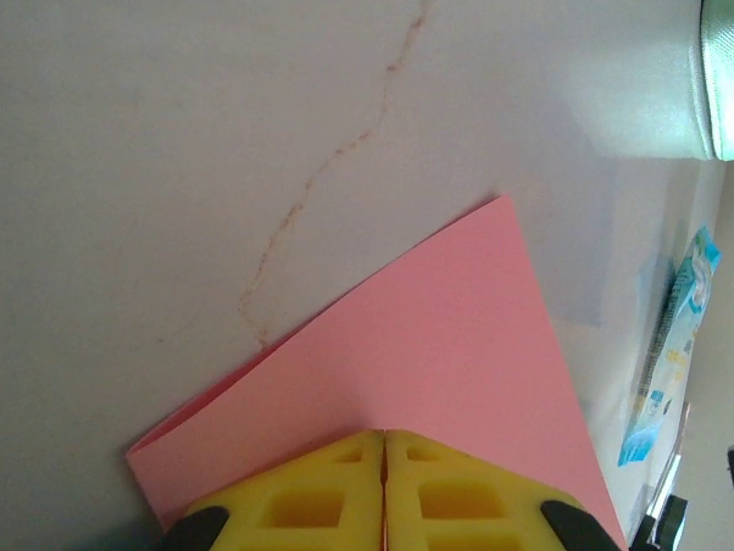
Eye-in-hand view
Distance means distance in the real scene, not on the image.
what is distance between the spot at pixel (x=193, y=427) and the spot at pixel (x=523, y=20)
Estimated: 4.4 inches.
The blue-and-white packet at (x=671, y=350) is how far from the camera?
It's 12.6 inches away.
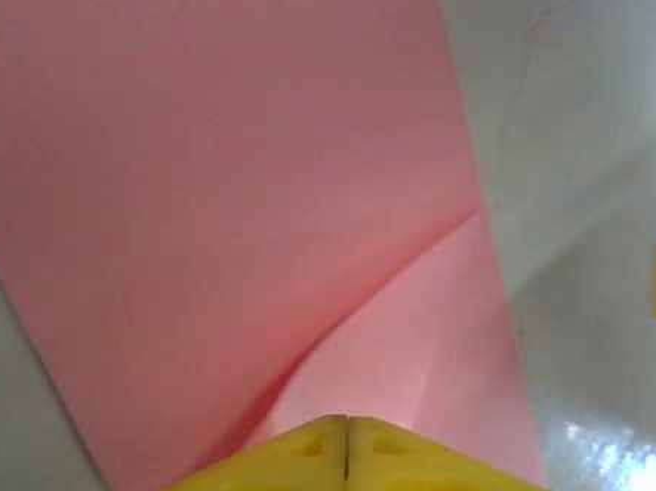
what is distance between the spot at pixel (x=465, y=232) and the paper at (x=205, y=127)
Estimated: 2.7 inches.
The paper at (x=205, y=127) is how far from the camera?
It's 4.0 inches away.
